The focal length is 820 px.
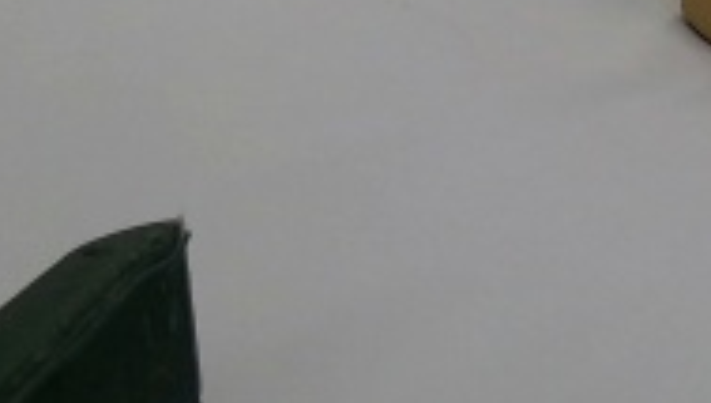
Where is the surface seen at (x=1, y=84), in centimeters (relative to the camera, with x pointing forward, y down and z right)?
(33.3, -4.5, -13.4)

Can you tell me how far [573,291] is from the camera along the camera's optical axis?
0.252 m

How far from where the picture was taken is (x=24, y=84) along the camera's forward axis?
0.334m

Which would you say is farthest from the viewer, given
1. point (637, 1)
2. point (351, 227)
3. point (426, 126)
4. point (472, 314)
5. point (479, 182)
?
point (637, 1)

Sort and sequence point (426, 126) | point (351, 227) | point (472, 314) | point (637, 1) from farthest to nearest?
point (637, 1) > point (426, 126) > point (351, 227) > point (472, 314)

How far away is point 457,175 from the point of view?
11.70 inches

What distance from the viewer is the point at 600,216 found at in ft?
0.919

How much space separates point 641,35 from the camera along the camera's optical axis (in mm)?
384

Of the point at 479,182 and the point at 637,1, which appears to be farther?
the point at 637,1

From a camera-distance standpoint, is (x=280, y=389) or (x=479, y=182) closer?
(x=280, y=389)

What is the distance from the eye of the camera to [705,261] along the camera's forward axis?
0.866 feet

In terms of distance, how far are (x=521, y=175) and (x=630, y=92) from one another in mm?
84

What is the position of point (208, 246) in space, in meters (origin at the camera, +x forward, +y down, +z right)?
(0.266, 0.014, -0.045)

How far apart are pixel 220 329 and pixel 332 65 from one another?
0.150 meters

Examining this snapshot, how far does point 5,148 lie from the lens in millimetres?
301

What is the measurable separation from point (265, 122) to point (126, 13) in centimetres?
10.7

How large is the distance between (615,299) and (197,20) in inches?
8.97

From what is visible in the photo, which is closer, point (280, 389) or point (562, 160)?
point (280, 389)

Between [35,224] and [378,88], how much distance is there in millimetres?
140

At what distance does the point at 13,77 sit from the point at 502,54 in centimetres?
20.1

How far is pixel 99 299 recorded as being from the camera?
0.076 m

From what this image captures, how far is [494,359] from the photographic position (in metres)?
0.231

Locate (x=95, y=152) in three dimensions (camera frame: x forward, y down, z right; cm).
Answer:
(30.2, -1.7, -9.0)
